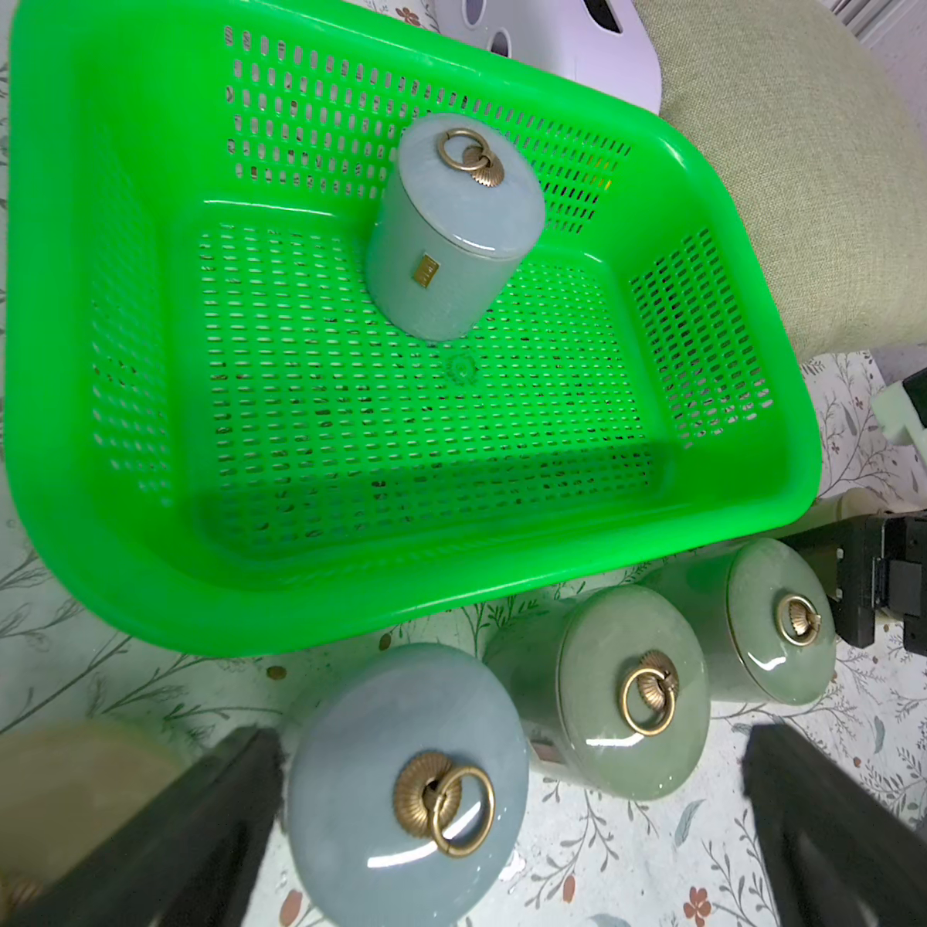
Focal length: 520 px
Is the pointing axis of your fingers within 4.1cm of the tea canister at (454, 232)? No.
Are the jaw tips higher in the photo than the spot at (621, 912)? Yes.
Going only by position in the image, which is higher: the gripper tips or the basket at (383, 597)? The basket at (383, 597) is higher in the image.
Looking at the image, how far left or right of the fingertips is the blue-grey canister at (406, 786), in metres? About 0.036m to the left, I think.
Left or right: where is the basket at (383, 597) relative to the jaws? Left, I think.
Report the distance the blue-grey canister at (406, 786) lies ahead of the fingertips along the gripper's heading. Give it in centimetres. 3.5cm ahead.
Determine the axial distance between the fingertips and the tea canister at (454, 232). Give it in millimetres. The tea canister at (454, 232) is 200mm ahead.
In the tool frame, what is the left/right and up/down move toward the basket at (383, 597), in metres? Move 0.046m to the left and 0.025m down.
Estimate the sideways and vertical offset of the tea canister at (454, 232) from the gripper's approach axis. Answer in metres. Move 0.034m to the left and 0.067m up.
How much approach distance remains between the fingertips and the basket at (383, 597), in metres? Roughly 0.068m.
